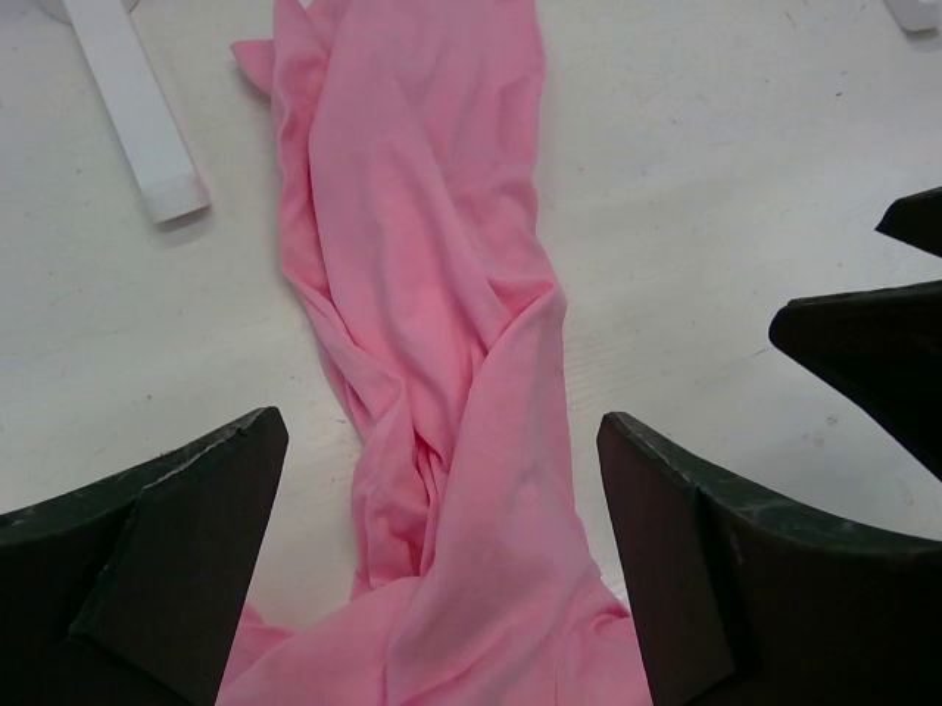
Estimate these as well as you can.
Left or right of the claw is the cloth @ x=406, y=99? left
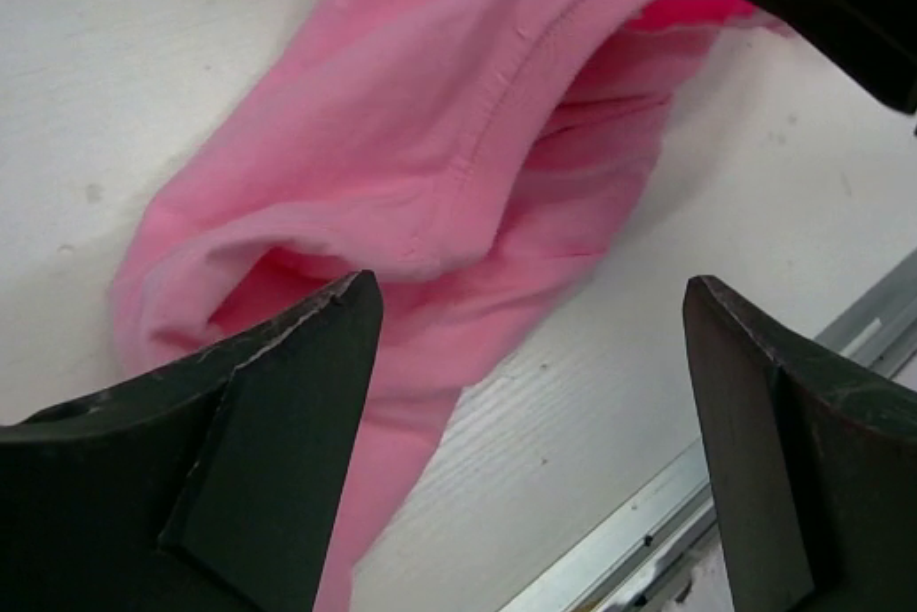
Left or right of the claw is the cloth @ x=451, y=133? left
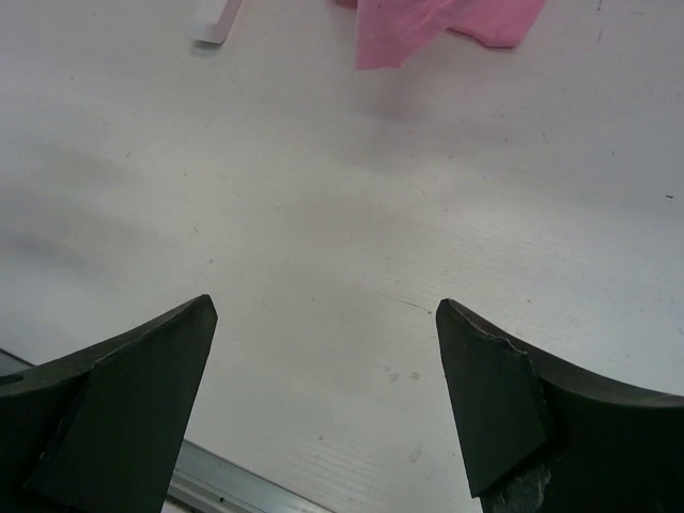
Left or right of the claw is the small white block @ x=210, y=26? left
